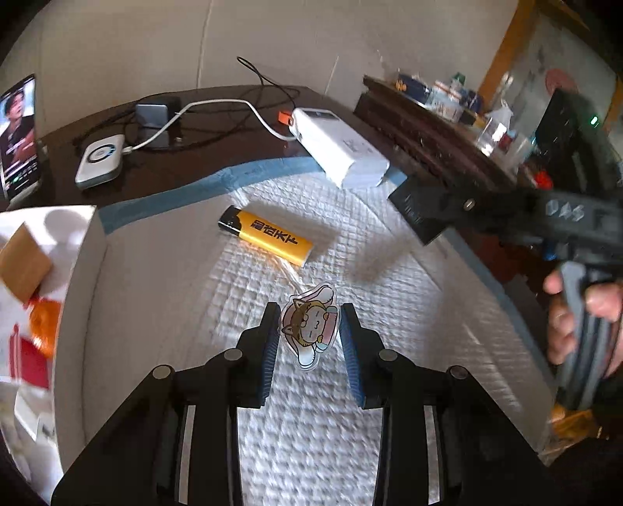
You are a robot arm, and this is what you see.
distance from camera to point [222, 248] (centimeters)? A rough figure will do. 18 centimeters
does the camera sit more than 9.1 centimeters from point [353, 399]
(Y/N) Y
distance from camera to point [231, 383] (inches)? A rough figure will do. 3 inches
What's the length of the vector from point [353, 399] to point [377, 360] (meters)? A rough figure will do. 0.08 meters
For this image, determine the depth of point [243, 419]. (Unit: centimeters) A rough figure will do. 11 centimeters
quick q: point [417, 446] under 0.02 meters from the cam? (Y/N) N
